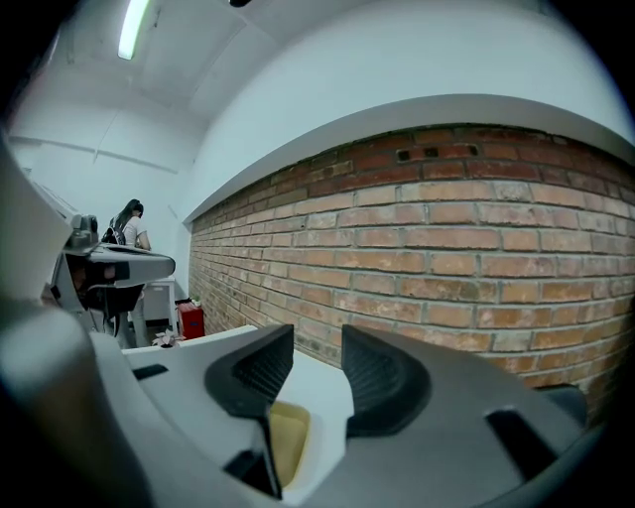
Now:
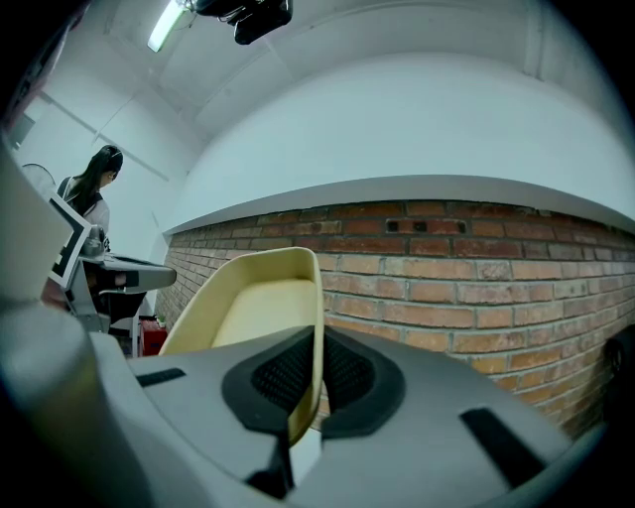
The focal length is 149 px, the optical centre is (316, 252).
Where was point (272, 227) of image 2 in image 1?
[285, 183]
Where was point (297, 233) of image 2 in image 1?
[310, 181]
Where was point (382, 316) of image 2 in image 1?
[404, 242]
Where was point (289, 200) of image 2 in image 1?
[297, 149]
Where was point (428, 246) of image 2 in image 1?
[441, 169]
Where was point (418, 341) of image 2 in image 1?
[444, 265]
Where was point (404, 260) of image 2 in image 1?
[419, 185]
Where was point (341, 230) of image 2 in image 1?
[353, 169]
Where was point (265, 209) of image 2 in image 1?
[275, 167]
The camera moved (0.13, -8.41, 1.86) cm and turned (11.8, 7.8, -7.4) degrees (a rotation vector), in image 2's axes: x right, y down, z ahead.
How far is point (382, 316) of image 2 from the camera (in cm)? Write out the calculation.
Same point in image 1: (404, 242)
Lens distortion: too large to triangulate
Depth by eye ≈ 32.7 cm
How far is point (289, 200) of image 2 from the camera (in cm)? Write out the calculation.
Same point in image 1: (297, 149)
Lens distortion: too large to triangulate
Depth by eye ≈ 45.6 cm
